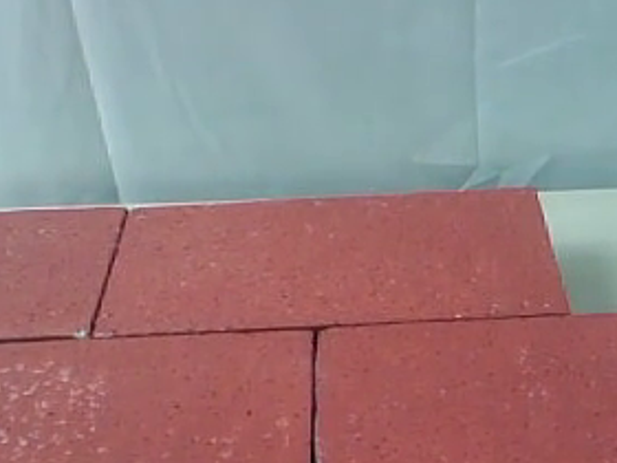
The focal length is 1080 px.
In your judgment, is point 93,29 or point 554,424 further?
point 93,29

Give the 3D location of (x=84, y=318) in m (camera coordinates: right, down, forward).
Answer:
(-0.112, 0.044, 0.545)

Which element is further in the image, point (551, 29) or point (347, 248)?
point (551, 29)

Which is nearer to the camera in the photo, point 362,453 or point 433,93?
point 362,453

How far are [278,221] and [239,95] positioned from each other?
5.19 inches

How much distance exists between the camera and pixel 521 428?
45.9cm

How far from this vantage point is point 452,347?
0.51 meters

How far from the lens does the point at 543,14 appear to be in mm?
664

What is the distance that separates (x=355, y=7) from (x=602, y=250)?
209mm

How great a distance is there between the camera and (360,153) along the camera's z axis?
0.72 metres

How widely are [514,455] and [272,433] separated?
0.10 metres

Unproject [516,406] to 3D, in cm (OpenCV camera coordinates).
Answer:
(9.1, 7.7, 47.0)

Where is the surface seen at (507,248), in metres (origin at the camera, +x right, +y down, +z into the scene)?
(0.105, 0.009, 0.568)

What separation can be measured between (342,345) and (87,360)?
4.82 inches

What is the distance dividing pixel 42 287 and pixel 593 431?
0.29 meters

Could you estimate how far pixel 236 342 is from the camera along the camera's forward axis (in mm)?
521

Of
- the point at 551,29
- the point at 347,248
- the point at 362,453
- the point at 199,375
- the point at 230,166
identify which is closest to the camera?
the point at 362,453

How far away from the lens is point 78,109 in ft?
2.35

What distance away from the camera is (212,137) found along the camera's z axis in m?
0.72

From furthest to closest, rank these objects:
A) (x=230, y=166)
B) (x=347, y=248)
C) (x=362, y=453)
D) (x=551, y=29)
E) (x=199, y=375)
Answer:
(x=230, y=166) > (x=551, y=29) > (x=347, y=248) > (x=199, y=375) > (x=362, y=453)

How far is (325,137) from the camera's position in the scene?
71.7 cm

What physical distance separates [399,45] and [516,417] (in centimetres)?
29.3

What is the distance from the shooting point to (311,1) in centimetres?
66.8
